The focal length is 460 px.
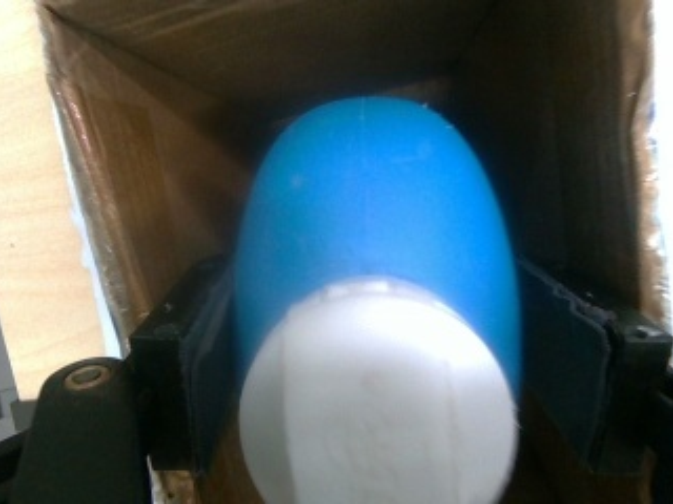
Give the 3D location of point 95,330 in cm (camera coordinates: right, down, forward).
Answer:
(-14.7, 4.8, 27.4)

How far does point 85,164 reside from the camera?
0.267ft

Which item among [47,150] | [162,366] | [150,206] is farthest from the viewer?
[47,150]

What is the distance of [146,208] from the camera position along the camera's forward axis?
0.097m

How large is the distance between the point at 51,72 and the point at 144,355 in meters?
0.051

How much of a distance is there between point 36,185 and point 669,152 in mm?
344

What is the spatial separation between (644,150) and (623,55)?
18 mm

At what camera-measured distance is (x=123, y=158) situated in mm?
91

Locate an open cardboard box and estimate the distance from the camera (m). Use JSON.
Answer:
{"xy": [560, 135], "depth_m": 0.080}

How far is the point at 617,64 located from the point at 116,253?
92 millimetres

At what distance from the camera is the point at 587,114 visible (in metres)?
0.078

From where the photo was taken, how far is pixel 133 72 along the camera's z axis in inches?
3.15

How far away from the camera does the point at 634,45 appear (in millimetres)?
62

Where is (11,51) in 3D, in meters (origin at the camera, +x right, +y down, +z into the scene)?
(-0.189, -0.117, 0.260)

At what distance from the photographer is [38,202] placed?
0.875 ft

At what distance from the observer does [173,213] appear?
0.296ft

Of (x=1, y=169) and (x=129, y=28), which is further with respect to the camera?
(x=1, y=169)

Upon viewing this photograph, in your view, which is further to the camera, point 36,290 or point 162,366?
point 36,290

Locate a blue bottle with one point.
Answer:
(375, 242)
